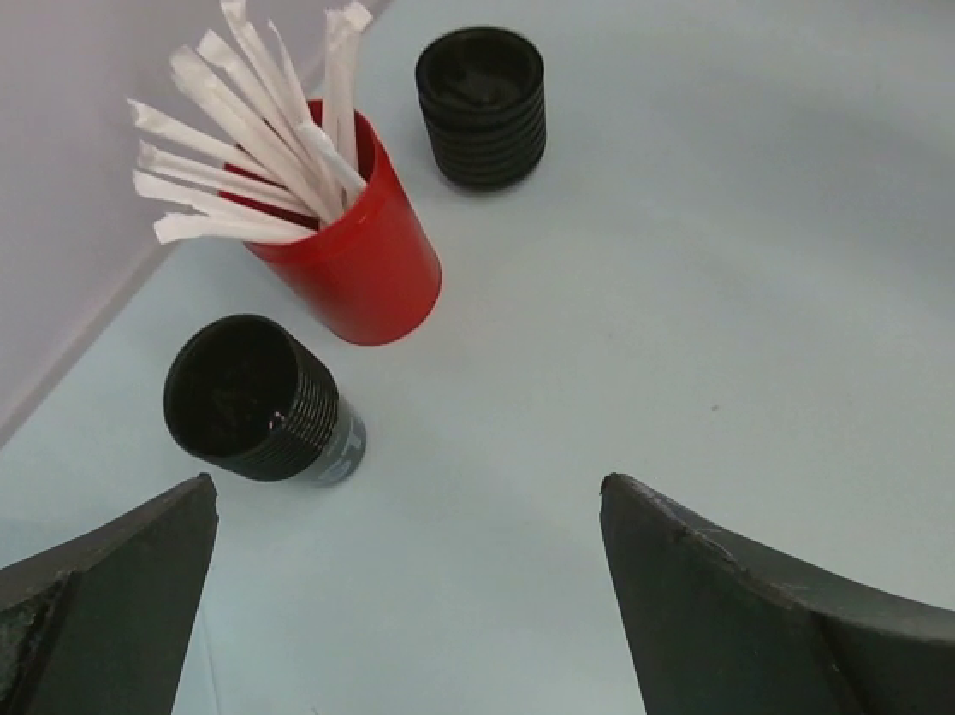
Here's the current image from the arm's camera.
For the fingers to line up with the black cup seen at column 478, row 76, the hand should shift 5 centimeters right.
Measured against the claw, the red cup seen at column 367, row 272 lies left.
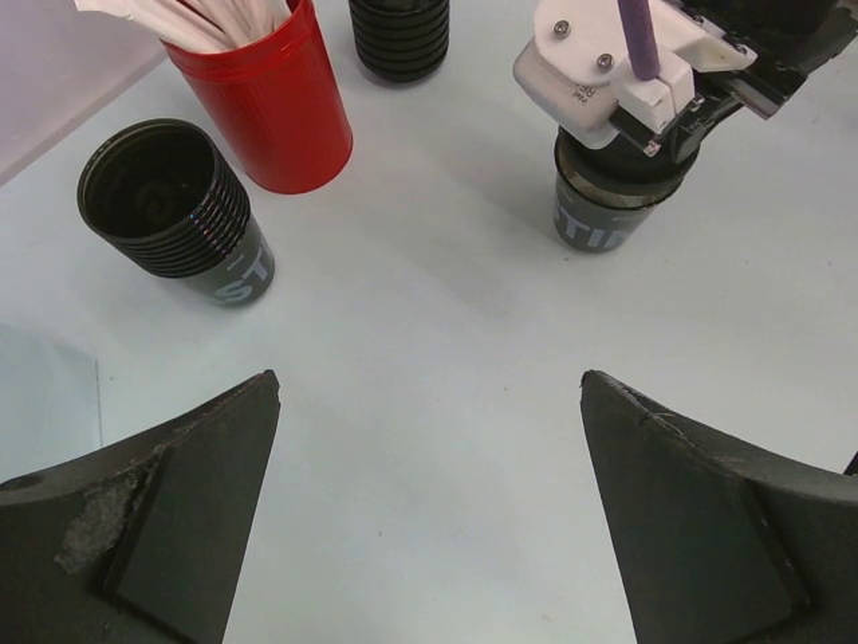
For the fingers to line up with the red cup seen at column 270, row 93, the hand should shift 11 centimeters left.
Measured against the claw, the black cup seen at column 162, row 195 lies left.
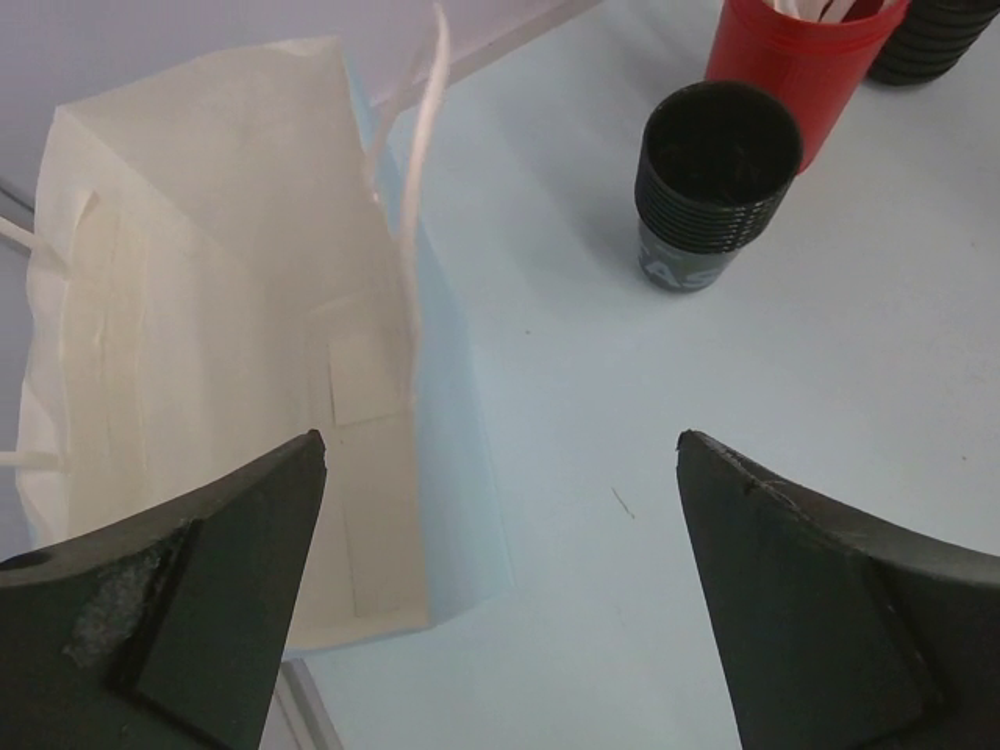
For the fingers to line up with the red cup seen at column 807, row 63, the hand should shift 19 centimeters right.
